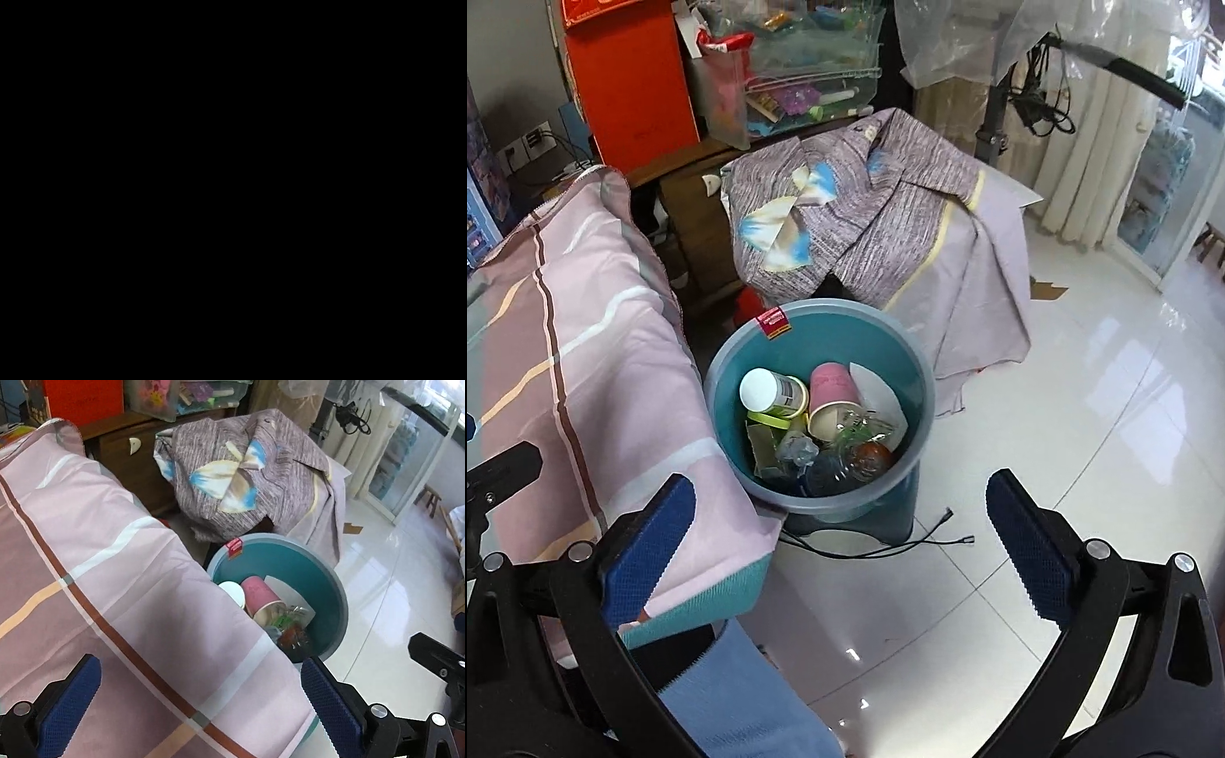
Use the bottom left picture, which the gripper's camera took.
Query: Which one is farther, camera-wise: the spot at pixel column 266, row 464 or the checked sheet seen at column 52, row 585?
Result: Comparing how far the spot at pixel column 266, row 464 and the checked sheet seen at column 52, row 585 are from the camera, the farther is the spot at pixel column 266, row 464.
Query: Which one's further back, the spot at pixel column 276, row 483 or the spot at pixel column 181, row 648?
Result: In this photo, of the spot at pixel column 276, row 483 and the spot at pixel column 181, row 648, the more distant one is the spot at pixel column 276, row 483.
Query: Of the two, the spot at pixel column 358, row 724 and the spot at pixel column 175, row 415, which one is farther back?
Result: Seen from the camera, of the spot at pixel column 358, row 724 and the spot at pixel column 175, row 415 the further one is the spot at pixel column 175, row 415.
Query: Has the spot at pixel column 332, row 556 got more than 40cm of space between it and the camera? Write 1 for yes and 0 for no.
Result: 1
Query: Could you work out the distance between the spot at pixel column 358, row 724 and the checked sheet seen at column 52, row 585?
Result: Measured point to point, the spot at pixel column 358, row 724 and the checked sheet seen at column 52, row 585 are 29.3cm apart.
Query: How far back from the lens is the spot at pixel column 35, row 683?
Result: The spot at pixel column 35, row 683 lies at roughly 16.0cm from the camera.
